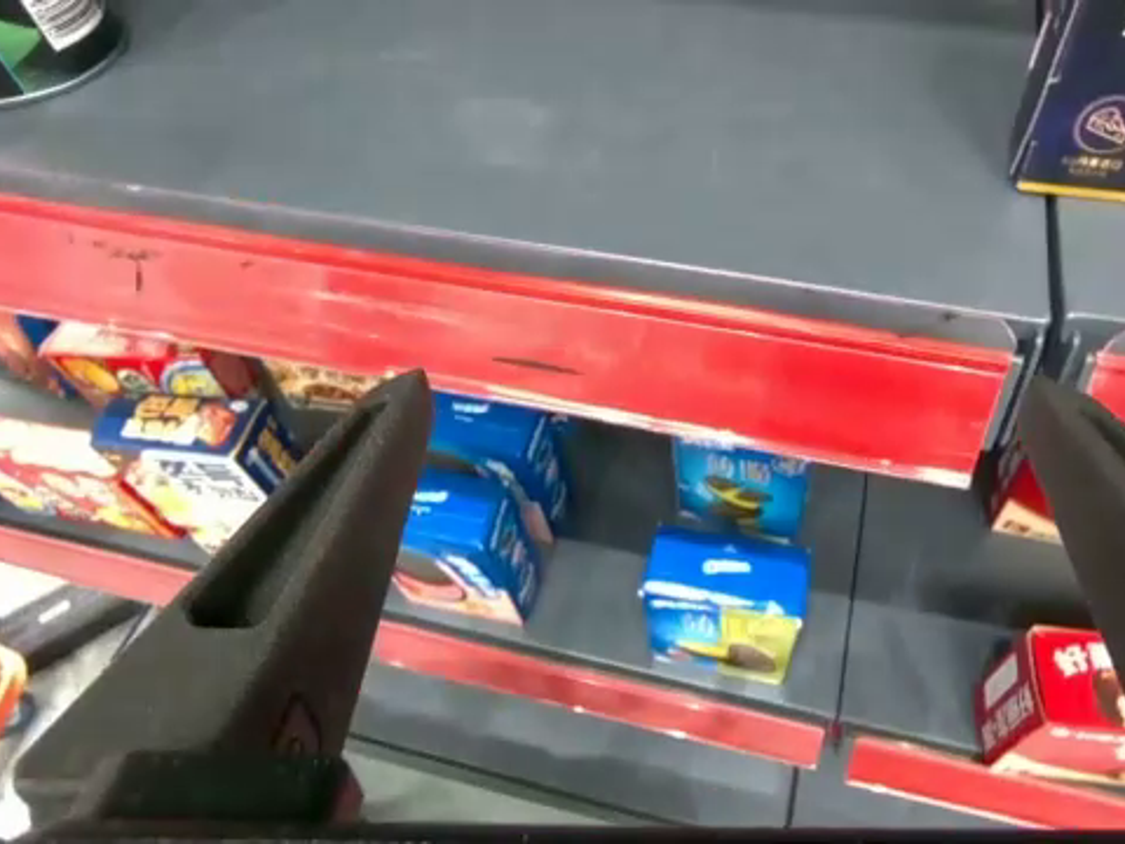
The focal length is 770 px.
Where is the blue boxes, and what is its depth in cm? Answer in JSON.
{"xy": [727, 599], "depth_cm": 47.7}
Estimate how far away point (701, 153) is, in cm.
24.4
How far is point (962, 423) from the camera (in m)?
0.213
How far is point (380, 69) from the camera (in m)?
0.278
